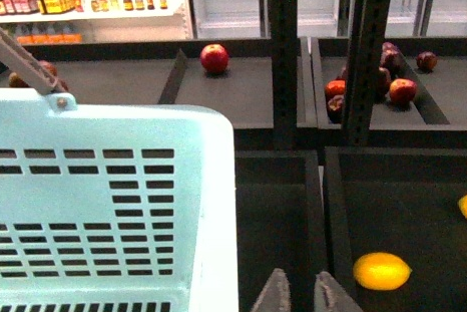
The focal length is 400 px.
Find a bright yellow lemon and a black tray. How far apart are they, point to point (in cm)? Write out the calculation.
Bright yellow lemon: at (380, 271), depth ≈ 58.9 cm
Black tray: at (391, 200), depth ≈ 78.2 cm
Offset in the image plane ≈ 12.8 cm
Depth offset = 78.2 − 58.9 = 19.3 cm
Total distance = √(offset in the image plane² + depth offset²) = √(12.8² + 19.3²) = 23.2 cm
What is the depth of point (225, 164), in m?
0.26
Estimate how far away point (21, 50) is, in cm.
26.6
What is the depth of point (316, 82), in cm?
112.0
